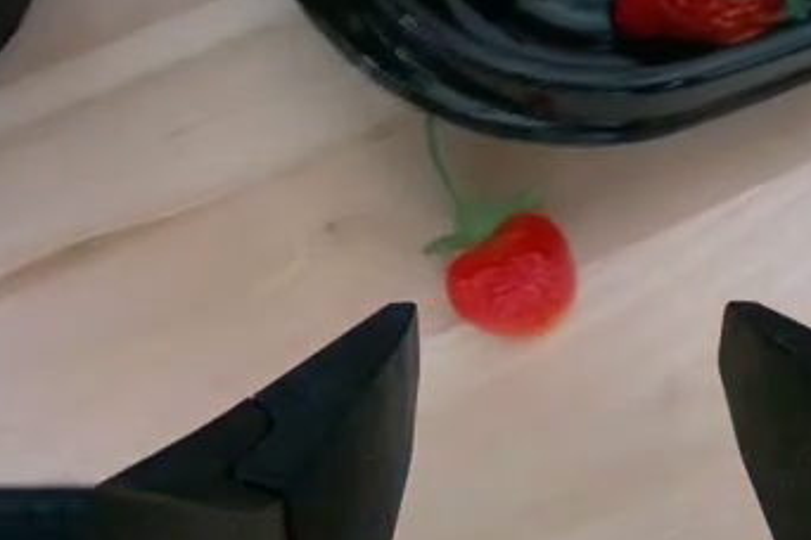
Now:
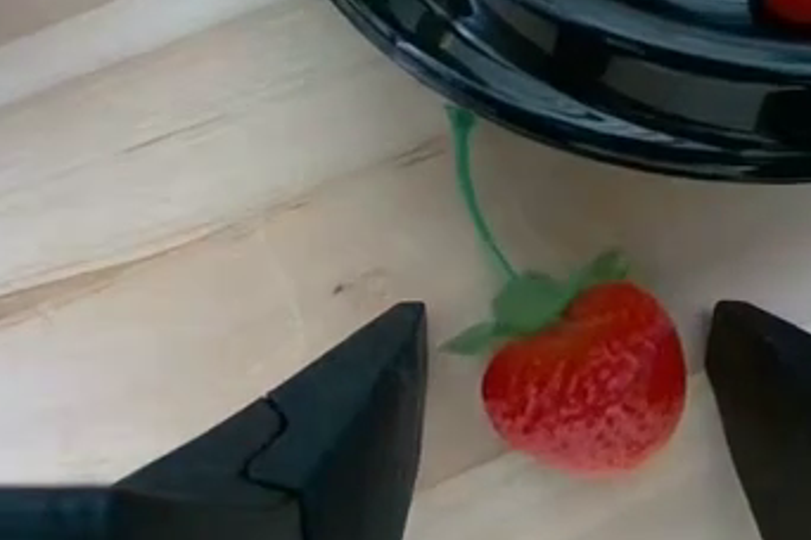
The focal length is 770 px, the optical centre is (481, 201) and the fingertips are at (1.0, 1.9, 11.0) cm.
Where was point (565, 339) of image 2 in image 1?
[497, 246]
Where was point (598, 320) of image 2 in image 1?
[518, 234]
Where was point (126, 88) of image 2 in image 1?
[163, 91]
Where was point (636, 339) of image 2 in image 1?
[542, 246]
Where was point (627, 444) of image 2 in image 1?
[542, 311]
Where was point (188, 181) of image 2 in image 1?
[214, 156]
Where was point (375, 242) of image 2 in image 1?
[354, 194]
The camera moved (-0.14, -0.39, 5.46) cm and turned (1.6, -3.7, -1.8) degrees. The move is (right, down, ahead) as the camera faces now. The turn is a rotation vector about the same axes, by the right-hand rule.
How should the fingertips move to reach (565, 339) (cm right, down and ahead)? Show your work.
Match in image 1: (497, 246)
Lens distortion: small
With the camera's turn undone = (497, 246) rotated by (-1.6, 3.7, 1.8) degrees = (545, 269)
Parallax in y = 269 - 339 = -70 px
Pixels from centre = 269 - 201 = 68 px
Depth = (focal length * move down - pixels from centre * move ahead) / parallax = (770 * (-0.39) - 68 * 5.46) / (-70) = (-300.3 - 371.28) / (-70) = -671.58 / (-70) = 9.6 cm
Right of the camera = (x - centre x) * depth / focal length = (565 - 481) * 9.6 / 770 = 1.0 cm
Down from the camera = (y - centre y) * depth / focal length = (339 - 201) * 9.6 / 770 = 1.7 cm
From the fingertips = (right, down, depth) - fingertips = (1.0, 1.7, 9.6) - (1.0, 1.9, 11.0) = (0.0, -0.2, -1.4) cm
Between the fingers? yes
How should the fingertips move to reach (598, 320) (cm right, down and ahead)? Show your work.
Match in image 1: (518, 234)
Lens distortion: small
With the camera's turn undone = (518, 234) rotated by (-1.6, 3.7, 1.8) degrees = (567, 258)
Parallax in y = 258 - 320 = -62 px
Pixels from centre = 258 - 201 = 57 px
Depth = (focal length * move down - pixels from centre * move ahead) / parallax = (770 * (-0.39) - 57 * 5.46) / (-62) = (-300.3 - 311.22) / (-62) = -611.52 / (-62) = 9.9 cm
Right of the camera = (x - centre x) * depth / focal length = (598 - 481) * 9.9 / 770 = 1.5 cm
Down from the camera = (y - centre y) * depth / focal length = (320 - 201) * 9.9 / 770 = 1.5 cm
From the fingertips = (right, down, depth) - fingertips = (1.5, 1.5, 9.9) - (1.0, 1.9, 11.0) = (0.5, -0.4, -1.1) cm
Between the fingers? yes
